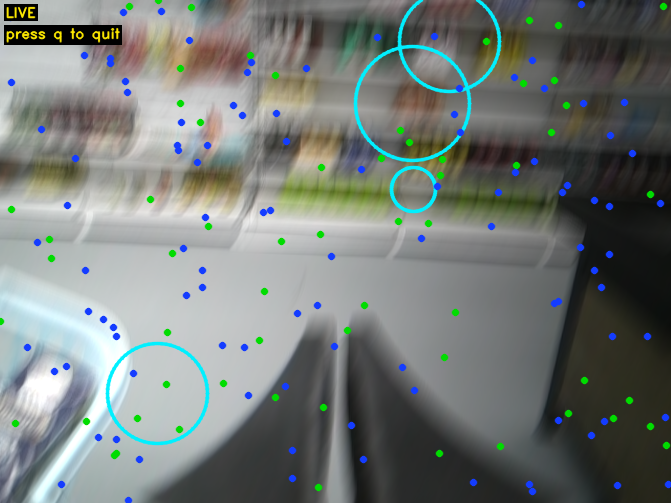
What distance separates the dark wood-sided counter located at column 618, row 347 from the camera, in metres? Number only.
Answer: 1.21
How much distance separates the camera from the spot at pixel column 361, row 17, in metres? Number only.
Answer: 3.02
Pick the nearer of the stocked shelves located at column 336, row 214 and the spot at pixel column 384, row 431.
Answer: spot at pixel column 384, row 431
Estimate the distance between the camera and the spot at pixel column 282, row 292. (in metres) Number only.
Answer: 2.42
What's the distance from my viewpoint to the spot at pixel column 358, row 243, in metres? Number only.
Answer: 3.11
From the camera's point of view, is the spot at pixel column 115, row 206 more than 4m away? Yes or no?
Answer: no
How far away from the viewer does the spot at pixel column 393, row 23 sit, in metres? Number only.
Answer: 3.03
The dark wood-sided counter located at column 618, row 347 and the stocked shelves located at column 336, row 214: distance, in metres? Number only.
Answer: 2.04
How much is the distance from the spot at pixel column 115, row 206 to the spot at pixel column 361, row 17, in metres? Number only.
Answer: 1.80
